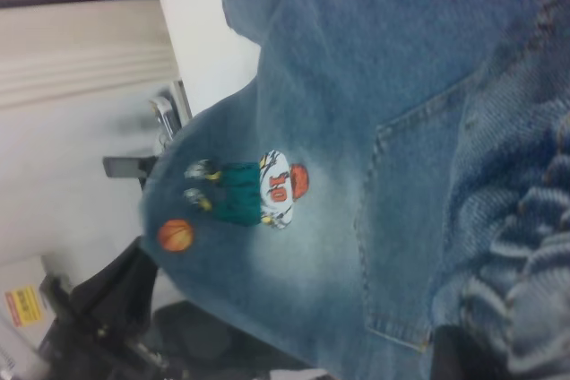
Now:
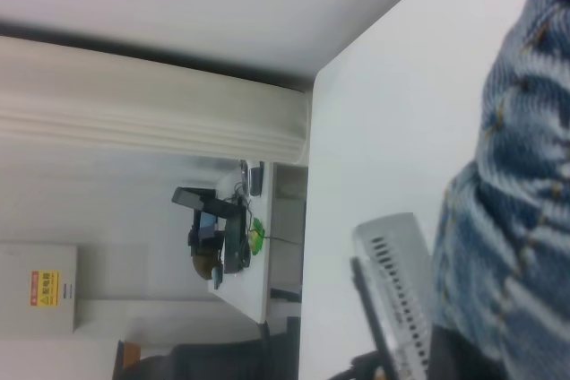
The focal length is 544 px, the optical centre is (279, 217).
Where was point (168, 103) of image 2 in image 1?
[14, 50]
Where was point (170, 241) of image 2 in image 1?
[131, 222]
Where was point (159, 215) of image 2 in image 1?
[110, 200]
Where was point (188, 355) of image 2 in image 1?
[170, 315]
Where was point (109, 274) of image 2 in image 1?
[82, 272]
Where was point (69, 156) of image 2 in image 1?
out of view
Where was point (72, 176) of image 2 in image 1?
[9, 188]
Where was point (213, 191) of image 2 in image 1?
[153, 158]
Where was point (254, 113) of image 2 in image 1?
[110, 35]
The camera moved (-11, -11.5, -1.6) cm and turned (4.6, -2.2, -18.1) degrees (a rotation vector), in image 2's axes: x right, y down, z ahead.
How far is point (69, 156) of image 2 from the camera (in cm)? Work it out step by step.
Same point in image 1: out of view, so can't triangulate
Depth ~ 284.6 cm
